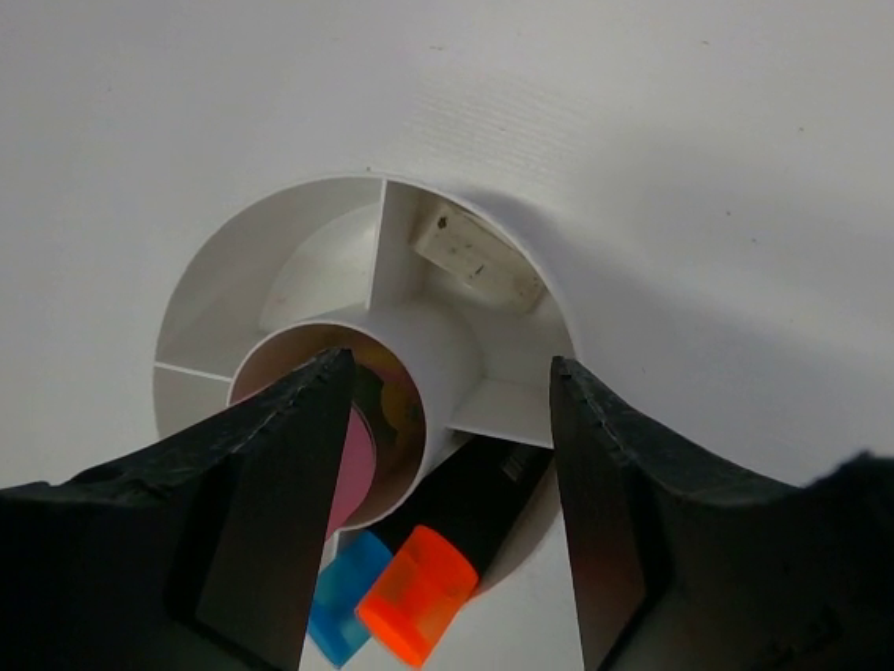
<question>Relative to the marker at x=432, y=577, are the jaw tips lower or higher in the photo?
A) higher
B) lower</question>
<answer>A) higher</answer>
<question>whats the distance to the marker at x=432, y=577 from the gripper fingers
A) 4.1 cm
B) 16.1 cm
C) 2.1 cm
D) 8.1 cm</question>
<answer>D) 8.1 cm</answer>
